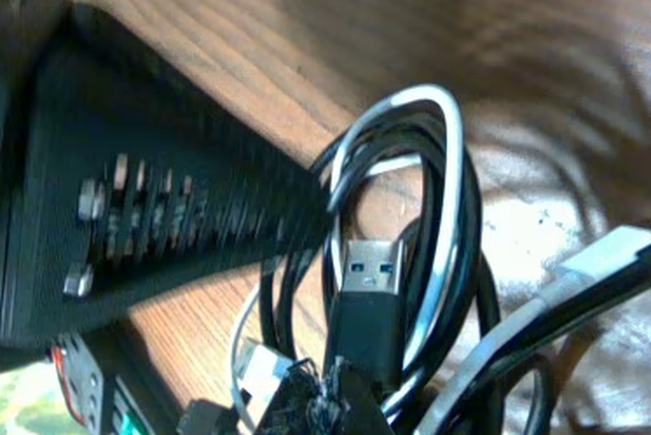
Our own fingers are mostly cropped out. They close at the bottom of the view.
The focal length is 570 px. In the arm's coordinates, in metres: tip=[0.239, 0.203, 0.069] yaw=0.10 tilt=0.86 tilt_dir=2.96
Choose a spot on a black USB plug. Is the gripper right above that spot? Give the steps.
Black USB plug: at (365, 276)
Going straight down, the gripper lands at: (382, 381)
Gap right in the picture ≈ -0.011 m
Gap up in the picture ≈ 0.016 m
Picture right, in the arm's axes = (cos(yaw), sin(yaw)) = (cos(0.10), sin(0.10)) = (0.995, 0.100)
Picture up, in the arm's axes = (-sin(yaw), cos(yaw)) = (-0.100, 0.995)
Move = gap right · picture right + gap up · picture up = -0.011 · (0.995, 0.100) + 0.016 · (-0.100, 0.995) = (-0.013, 0.015) m
Goal = tip + move = (0.239, 0.203) + (-0.013, 0.015) = (0.226, 0.218) m
Distance to move = √((-0.013)² + 0.015²) = 0.01985 m
Lined up (within 0.02 m)? 0.01985 < 0.02, so yes
